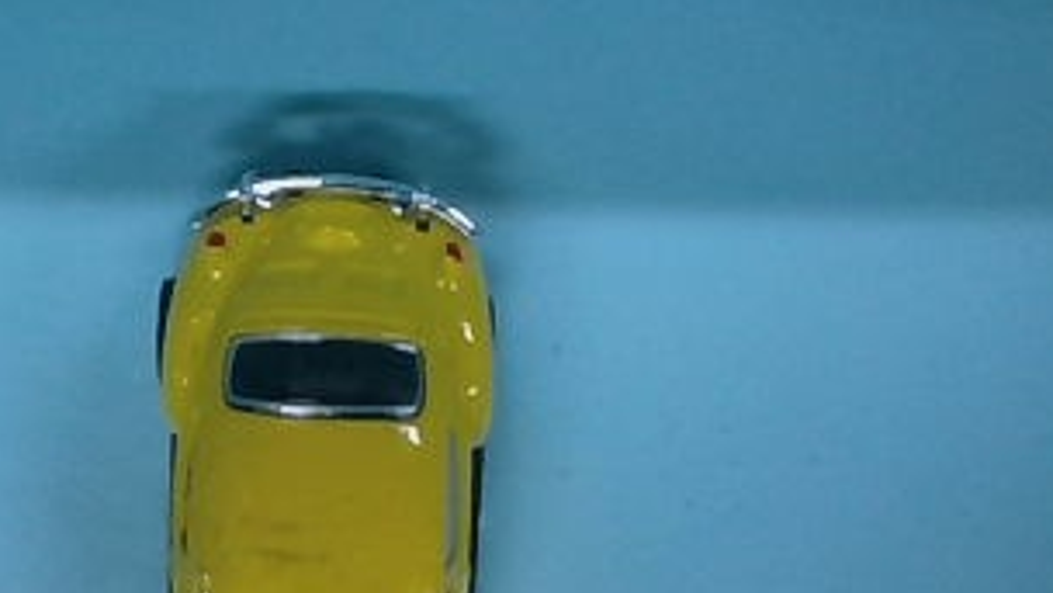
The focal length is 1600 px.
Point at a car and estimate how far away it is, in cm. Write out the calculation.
Pixel: (327, 306)
Edges: (171, 533), (476, 538)
Span in pixels = √((476 - 171)² + (538 - 533)²) = 305 px
True span ≈ 4.0 cm
Distance = focal length · true span / span in pixels = 1600 · 4.0 / 305 = 21.0 cm
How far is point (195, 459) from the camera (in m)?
0.210
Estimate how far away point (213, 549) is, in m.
0.209
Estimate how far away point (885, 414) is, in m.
0.243
